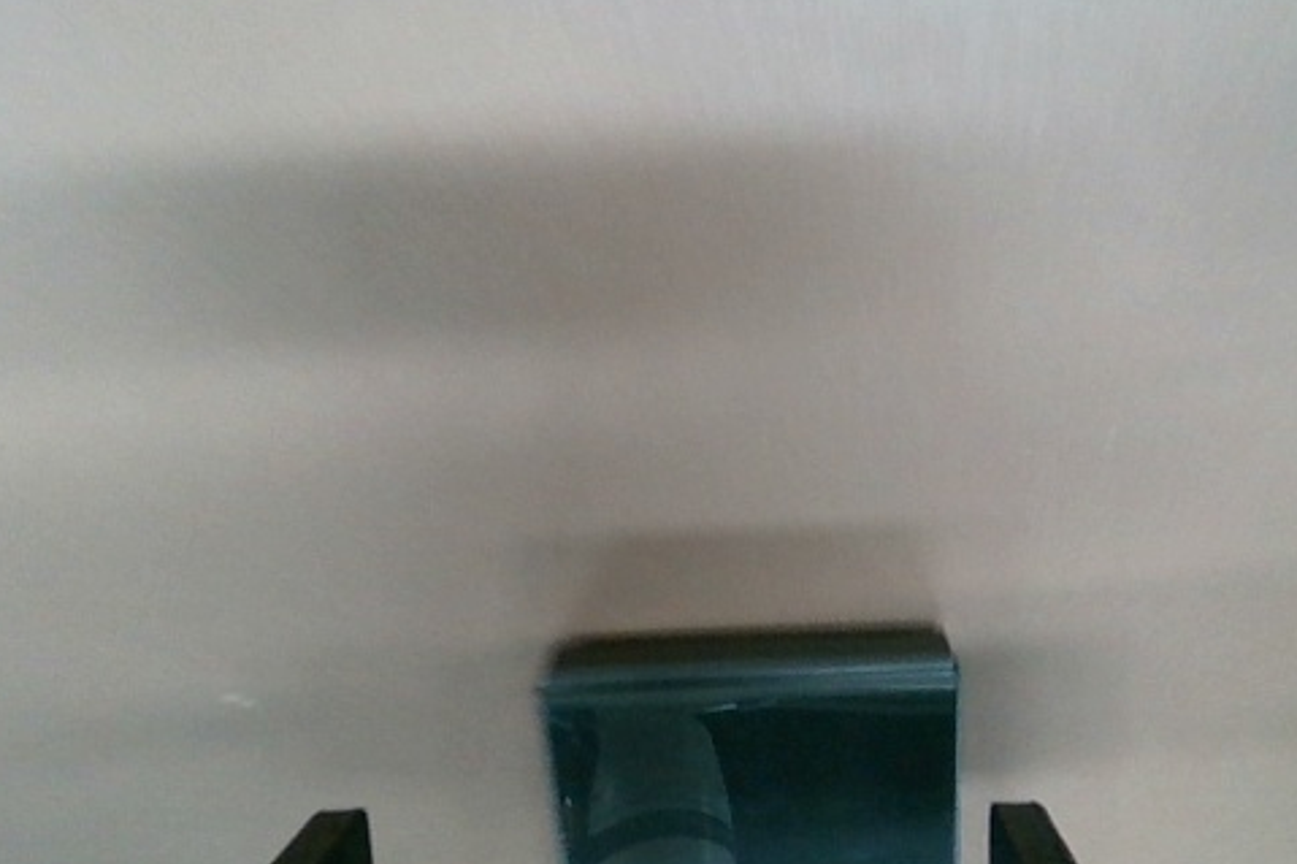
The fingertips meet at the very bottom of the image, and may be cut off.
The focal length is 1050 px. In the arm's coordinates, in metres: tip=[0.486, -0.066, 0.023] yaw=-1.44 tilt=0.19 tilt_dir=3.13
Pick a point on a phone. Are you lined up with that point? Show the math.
Phone: pixel (754, 838)
Spot straight below the gripper: (691, 751)
Gap right in the picture: about 0.011 m
Gap up in the picture: about -0.019 m
Picture right, in the arm's axes = (cos(yaw), sin(yaw)) = (cos(-1.44), sin(-1.44)) = (0.130, -0.991)
Picture up, in the arm's axes = (-sin(yaw), cos(yaw)) = (0.991, 0.130)
Move = gap right * picture right + gap up * picture up = 0.011 * (0.130, -0.991) + (-0.019) * (0.991, 0.130) = (-0.017, -0.013) m
New position = tip + move = (0.486, -0.066) + (-0.017, -0.013) = (0.469, -0.079) m
Distance to move = sqrt((-0.017)^2 + (-0.013)^2) = 0.021 m
Lined up (within 0.02 m)? 0.021 >= 0.02, so no
